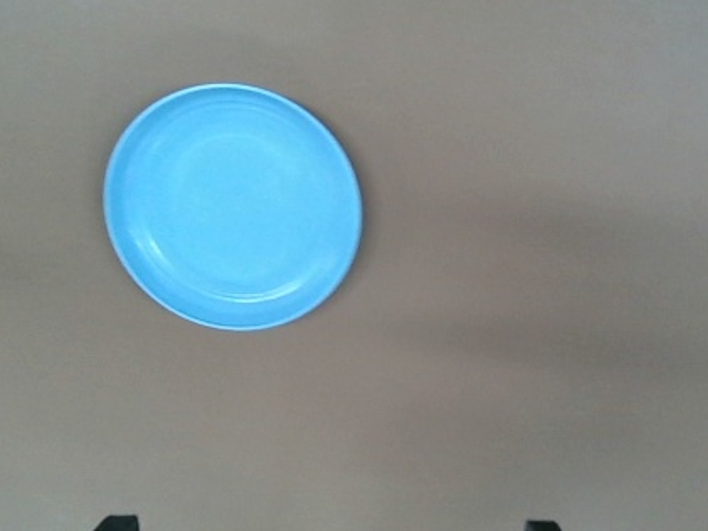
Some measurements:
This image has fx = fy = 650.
The spot at pixel (510, 14) has a depth from the camera of 49.3 centimetres.
The spot at pixel (367, 177) has a depth from the camera of 53.2 centimetres.
The spot at pixel (231, 422) has a depth from the camera of 60.4 centimetres.
